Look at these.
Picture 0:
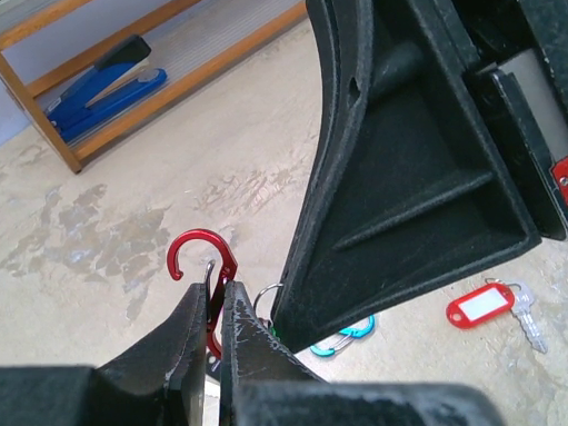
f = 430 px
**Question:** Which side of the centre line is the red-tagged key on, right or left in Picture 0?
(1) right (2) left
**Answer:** (1)

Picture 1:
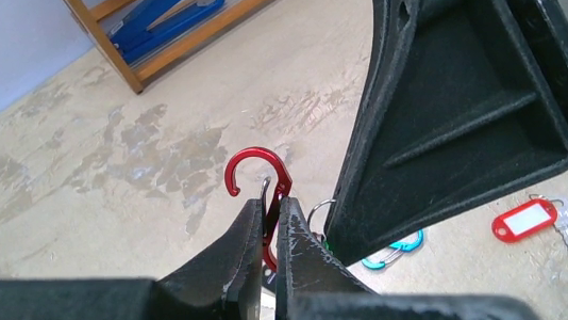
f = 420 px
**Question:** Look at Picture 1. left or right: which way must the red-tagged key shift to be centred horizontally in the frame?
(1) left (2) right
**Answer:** (1)

